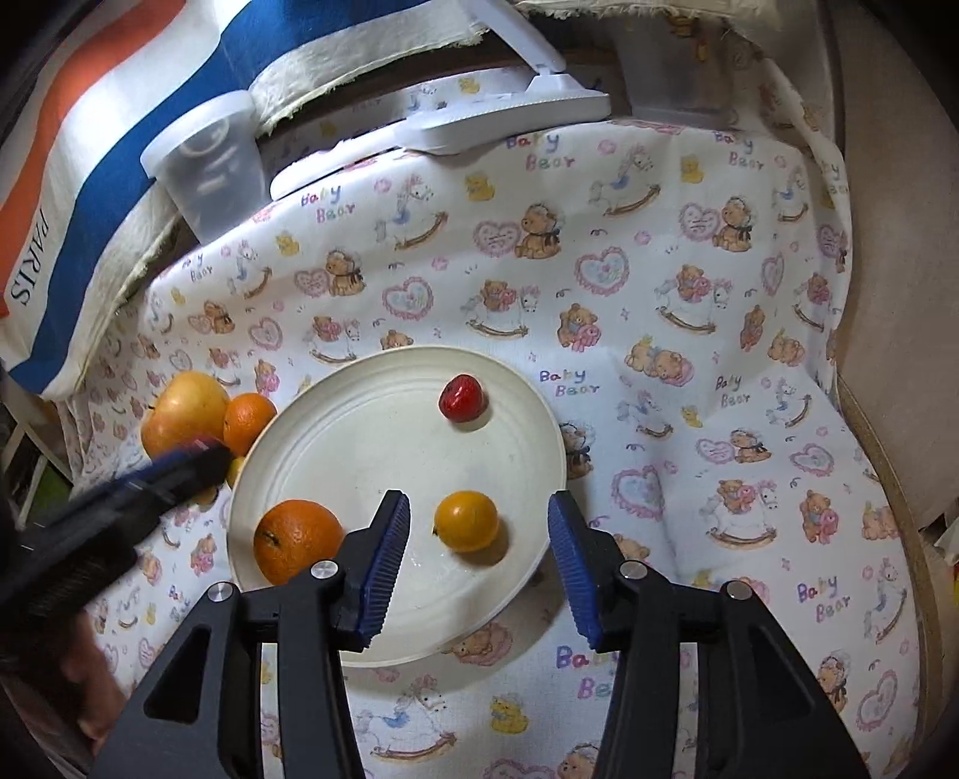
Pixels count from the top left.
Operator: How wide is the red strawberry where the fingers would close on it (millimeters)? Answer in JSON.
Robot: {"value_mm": 28}
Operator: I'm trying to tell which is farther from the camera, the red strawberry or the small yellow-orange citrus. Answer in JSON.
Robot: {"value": "red strawberry"}
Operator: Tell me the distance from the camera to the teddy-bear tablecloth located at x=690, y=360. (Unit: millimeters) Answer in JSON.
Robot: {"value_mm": 218}
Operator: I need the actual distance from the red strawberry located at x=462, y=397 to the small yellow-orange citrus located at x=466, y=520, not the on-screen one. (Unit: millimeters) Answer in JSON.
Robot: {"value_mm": 79}
